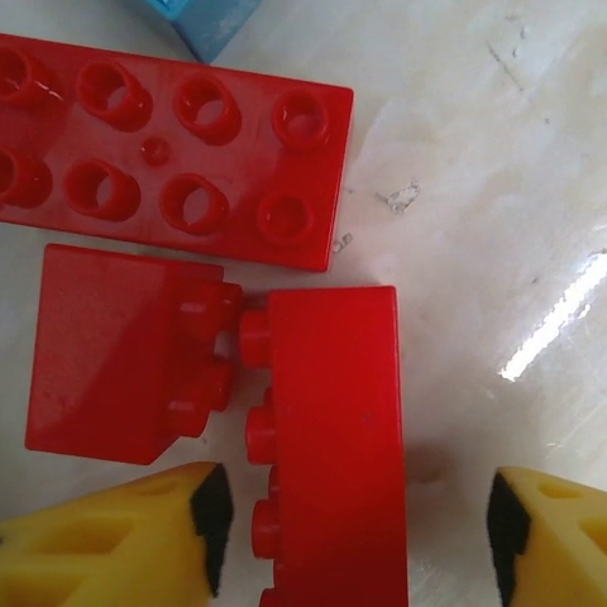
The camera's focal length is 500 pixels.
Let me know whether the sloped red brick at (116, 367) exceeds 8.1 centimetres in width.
No

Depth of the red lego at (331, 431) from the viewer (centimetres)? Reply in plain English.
The red lego at (331, 431) has a depth from the camera of 7.7 centimetres.

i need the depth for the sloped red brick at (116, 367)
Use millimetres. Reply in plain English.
The sloped red brick at (116, 367) appears at a camera distance of 74 millimetres.

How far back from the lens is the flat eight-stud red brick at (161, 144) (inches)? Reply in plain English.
The distance from the camera to the flat eight-stud red brick at (161, 144) is 3.4 inches.

